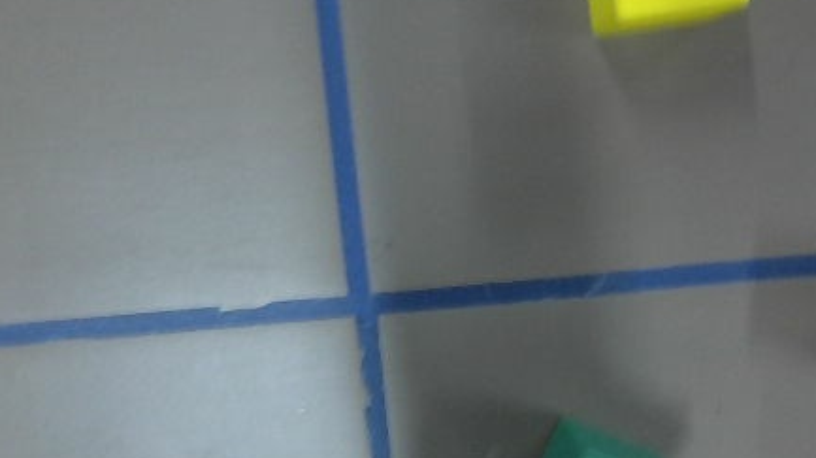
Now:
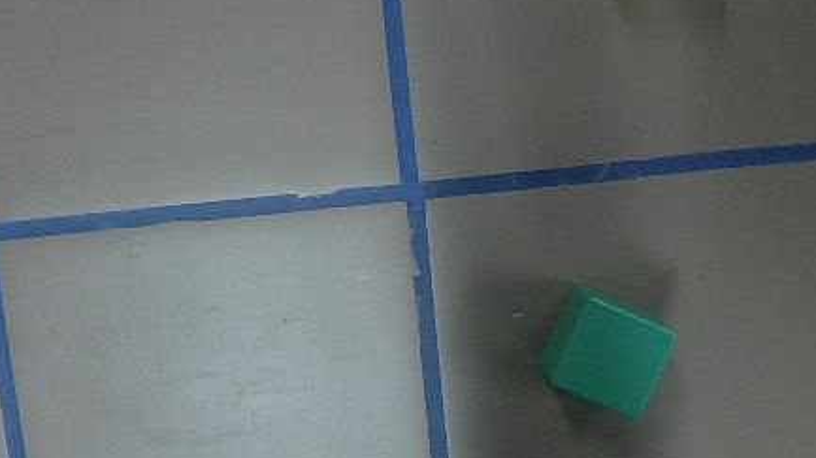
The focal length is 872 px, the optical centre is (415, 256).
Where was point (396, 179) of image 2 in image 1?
[342, 291]
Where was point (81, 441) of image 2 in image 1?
out of view
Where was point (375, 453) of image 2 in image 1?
out of view
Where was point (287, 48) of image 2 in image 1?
[205, 128]
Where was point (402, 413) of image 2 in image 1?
out of view
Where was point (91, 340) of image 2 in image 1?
out of view
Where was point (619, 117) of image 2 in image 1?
[619, 218]
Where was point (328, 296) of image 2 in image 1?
[259, 431]
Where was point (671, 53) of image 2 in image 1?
[686, 140]
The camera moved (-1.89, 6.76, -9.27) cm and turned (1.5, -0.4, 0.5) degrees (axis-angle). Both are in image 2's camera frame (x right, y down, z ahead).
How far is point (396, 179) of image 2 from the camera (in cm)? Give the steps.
Same point in image 1: (342, 291)
Lens distortion: small
Without the rotation = (342, 291) rotated by (-1.5, 0.4, -0.5) degrees = (348, 314)
Shift in y = 314 - 179 = 135 px
Pixels from centre = 314 - 256 = 58 px
Depth = (focal length · move down - pixels from centre · move ahead) / shift = (872 · 6.76 - 58 · (-9.27)) / 135 = (5894.72 - (-537.66)) / 135 = 6432.38 / 135 = 47.6 cm
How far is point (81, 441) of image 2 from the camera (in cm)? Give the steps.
Same point in image 1: out of view, so can't triangulate
Depth by eye ≈ 50.0 cm
